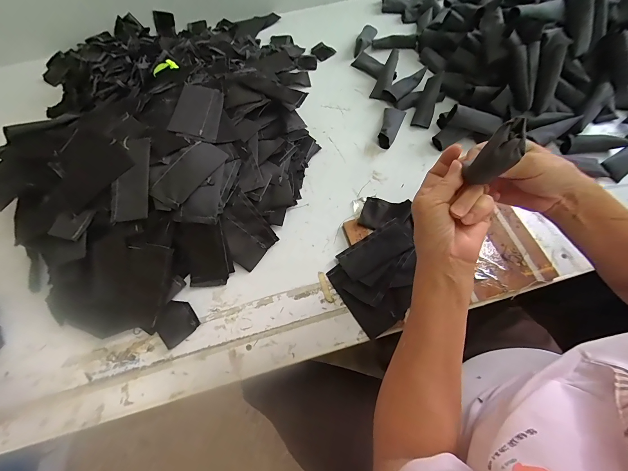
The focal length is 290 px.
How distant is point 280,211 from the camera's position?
0.480 metres

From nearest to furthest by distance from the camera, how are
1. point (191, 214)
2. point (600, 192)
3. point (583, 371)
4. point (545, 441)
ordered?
point (545, 441) → point (583, 371) → point (600, 192) → point (191, 214)

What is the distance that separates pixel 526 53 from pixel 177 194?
0.590 m

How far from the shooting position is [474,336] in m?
0.457

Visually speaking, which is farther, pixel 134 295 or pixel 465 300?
pixel 134 295

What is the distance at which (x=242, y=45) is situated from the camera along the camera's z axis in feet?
2.279

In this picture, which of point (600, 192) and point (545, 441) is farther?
point (600, 192)

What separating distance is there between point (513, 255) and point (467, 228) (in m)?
0.233

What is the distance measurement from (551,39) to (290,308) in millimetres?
626

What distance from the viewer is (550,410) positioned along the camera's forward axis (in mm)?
204

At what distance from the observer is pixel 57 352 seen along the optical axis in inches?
16.14

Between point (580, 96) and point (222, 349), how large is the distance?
764mm

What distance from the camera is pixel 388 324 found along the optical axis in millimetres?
398

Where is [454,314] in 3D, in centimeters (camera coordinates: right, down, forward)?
(13.0, 7.3, 26.8)

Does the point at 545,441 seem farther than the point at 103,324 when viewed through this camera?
No

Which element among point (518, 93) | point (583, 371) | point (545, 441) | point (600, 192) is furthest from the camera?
point (518, 93)

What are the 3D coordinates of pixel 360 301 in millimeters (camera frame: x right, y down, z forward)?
(65, 93, 411)

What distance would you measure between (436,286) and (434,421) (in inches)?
4.67

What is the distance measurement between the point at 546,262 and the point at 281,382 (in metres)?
0.470

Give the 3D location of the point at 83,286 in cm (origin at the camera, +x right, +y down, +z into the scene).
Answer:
(-31.9, 7.0, 40.0)

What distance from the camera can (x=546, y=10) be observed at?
49.6 cm

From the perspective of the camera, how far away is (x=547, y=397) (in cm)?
21.9

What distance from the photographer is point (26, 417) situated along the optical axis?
376 mm
